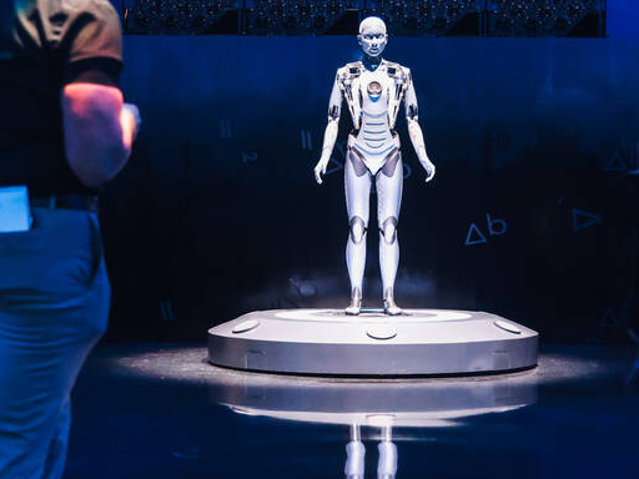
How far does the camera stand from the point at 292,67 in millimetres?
9053

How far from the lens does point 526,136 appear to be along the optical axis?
903 centimetres

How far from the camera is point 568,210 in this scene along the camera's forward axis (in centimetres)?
901

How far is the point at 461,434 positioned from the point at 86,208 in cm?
324

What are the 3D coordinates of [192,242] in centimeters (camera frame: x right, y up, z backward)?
(-81, -2, -907)

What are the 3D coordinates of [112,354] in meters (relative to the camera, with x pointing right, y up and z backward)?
(-1.22, -0.68, -8.39)

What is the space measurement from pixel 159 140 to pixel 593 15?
2.92 metres

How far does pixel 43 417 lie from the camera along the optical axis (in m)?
2.51

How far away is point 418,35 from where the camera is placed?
29.8 feet

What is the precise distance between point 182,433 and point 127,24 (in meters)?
4.19

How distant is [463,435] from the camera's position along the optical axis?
5.46 m

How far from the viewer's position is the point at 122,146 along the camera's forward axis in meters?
2.46

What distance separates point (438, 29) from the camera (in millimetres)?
9100

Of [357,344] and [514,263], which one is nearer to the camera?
[357,344]

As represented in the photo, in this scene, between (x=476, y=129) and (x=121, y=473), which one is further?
(x=476, y=129)

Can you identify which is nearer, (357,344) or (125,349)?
(357,344)

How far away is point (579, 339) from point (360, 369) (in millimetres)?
2366

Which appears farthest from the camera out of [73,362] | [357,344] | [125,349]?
[125,349]

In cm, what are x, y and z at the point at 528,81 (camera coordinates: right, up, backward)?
(134, 101, -900)

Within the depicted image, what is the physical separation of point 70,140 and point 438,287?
6.80 m

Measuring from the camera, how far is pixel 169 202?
9.03 metres

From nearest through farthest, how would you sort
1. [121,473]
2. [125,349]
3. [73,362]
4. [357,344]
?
1. [73,362]
2. [121,473]
3. [357,344]
4. [125,349]

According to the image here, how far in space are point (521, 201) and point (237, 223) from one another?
1823mm
